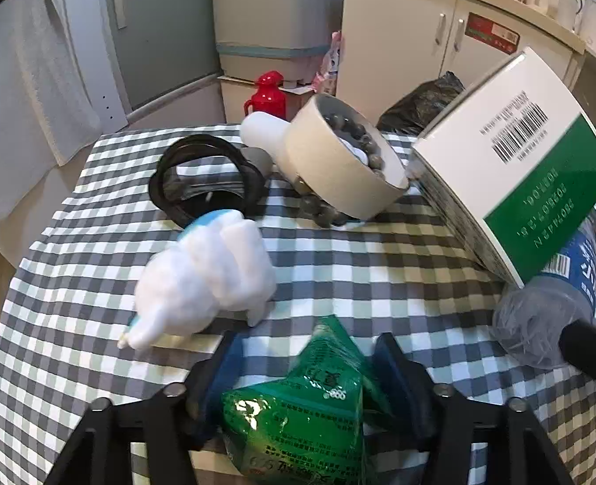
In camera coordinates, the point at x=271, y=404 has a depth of 0.077m.
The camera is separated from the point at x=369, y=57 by 0.702m.
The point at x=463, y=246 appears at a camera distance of 0.152m.
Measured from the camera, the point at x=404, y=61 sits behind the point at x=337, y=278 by 0.500m.
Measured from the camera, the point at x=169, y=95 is 0.946m away.
